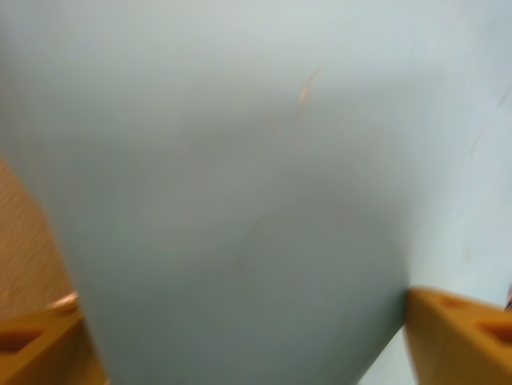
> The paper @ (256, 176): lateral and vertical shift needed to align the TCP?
0.0 cm to the right and 4.2 cm up
